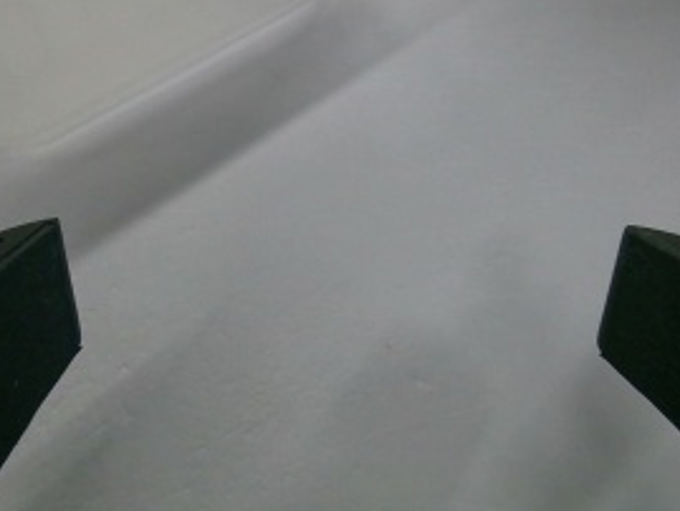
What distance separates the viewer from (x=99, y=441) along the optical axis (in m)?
0.108

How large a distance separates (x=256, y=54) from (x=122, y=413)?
0.112 meters

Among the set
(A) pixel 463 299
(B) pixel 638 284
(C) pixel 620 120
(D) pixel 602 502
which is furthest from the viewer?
(C) pixel 620 120

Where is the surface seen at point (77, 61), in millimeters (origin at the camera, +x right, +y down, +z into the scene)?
(-66, -49, 133)

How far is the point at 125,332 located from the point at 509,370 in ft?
0.279

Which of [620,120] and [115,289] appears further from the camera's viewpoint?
[620,120]

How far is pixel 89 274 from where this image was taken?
0.127 m

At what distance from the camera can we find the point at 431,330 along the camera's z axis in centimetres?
12.5

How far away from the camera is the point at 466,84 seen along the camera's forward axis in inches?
6.54

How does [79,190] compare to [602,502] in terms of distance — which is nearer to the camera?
[602,502]

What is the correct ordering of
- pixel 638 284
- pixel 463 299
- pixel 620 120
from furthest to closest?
pixel 620 120
pixel 463 299
pixel 638 284

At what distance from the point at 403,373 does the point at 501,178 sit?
0.062 m

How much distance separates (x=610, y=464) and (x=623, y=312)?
4.2 centimetres

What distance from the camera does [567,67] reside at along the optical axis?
17.2cm

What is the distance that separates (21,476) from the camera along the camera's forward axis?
0.103 metres

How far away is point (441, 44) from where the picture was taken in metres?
0.175

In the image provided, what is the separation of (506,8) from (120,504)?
0.182 m

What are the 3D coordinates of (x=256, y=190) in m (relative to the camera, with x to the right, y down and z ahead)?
(-0.022, -0.017, 0.142)

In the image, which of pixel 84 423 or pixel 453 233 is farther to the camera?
pixel 453 233

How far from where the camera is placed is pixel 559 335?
12.6 centimetres

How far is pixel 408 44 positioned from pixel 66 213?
0.113 meters

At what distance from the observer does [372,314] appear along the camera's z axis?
12.6cm

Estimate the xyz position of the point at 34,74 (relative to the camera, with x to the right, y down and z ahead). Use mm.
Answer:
(-74, -44, 128)
